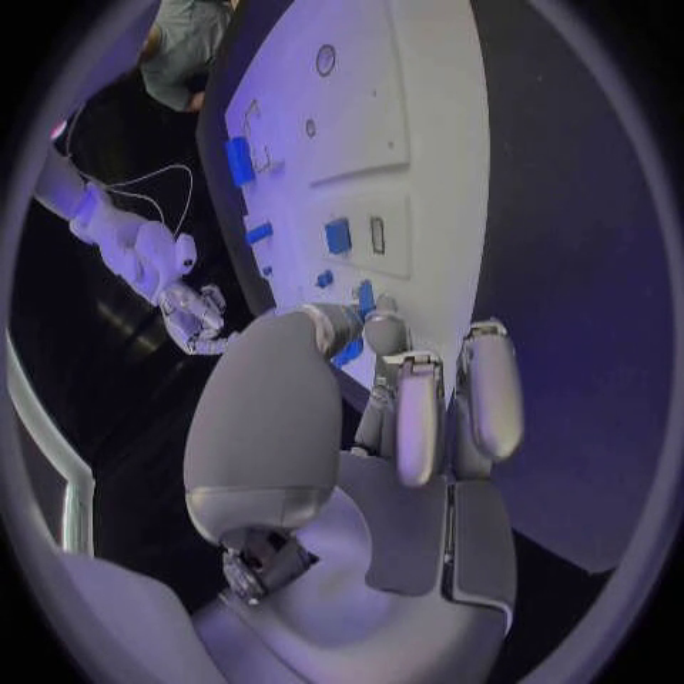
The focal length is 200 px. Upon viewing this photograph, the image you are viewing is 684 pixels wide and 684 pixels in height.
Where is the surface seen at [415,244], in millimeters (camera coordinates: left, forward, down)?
(-52, 131, -58)

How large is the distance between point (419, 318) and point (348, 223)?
0.300 feet

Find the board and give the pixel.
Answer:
[415,130]

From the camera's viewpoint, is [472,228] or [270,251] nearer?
[472,228]

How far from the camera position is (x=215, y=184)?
37.3cm

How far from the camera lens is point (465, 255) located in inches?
4.27

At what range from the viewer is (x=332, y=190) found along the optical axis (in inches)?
6.16

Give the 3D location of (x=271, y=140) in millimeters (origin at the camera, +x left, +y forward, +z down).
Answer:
(82, 161, -181)

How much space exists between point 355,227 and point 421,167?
68 millimetres

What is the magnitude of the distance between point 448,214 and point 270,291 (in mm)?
392

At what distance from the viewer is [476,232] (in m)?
0.096

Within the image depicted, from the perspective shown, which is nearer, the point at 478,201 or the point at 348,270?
the point at 478,201

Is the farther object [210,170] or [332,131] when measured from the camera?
[210,170]

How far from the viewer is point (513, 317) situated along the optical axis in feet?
0.334

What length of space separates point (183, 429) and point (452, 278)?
1185 mm

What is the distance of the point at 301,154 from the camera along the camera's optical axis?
0.501ft

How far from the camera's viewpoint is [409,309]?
16.6cm

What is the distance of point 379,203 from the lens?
128 mm
